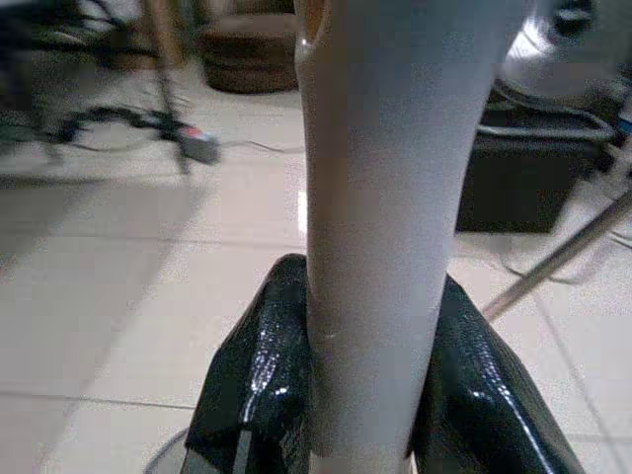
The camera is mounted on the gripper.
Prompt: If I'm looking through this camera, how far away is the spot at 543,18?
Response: around 0.939 m

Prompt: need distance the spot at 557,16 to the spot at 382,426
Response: around 1.149 m

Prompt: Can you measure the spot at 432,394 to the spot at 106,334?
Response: around 0.993 m

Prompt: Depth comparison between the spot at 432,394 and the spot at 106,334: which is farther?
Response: the spot at 106,334

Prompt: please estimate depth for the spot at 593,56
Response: around 0.962 m

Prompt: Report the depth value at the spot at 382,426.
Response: around 0.067 m

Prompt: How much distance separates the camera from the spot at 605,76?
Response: around 0.985 m

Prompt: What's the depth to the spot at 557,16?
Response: around 0.923 m

